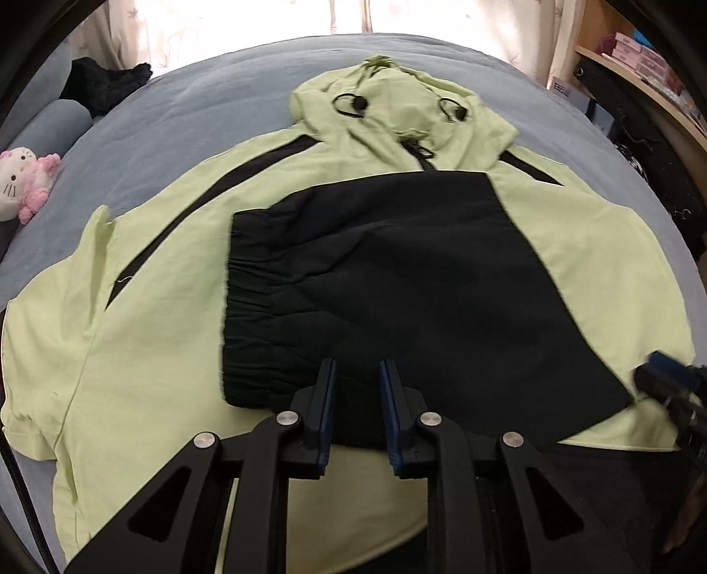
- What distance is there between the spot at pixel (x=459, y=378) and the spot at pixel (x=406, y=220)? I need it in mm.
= 95
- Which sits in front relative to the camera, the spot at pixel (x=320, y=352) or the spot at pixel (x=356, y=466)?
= spot at pixel (x=356, y=466)
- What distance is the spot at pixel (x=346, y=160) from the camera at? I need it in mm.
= 187
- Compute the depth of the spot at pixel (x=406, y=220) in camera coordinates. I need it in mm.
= 156
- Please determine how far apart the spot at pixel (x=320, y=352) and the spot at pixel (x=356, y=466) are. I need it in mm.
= 53
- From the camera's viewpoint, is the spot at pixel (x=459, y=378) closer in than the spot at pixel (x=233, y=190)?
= Yes.
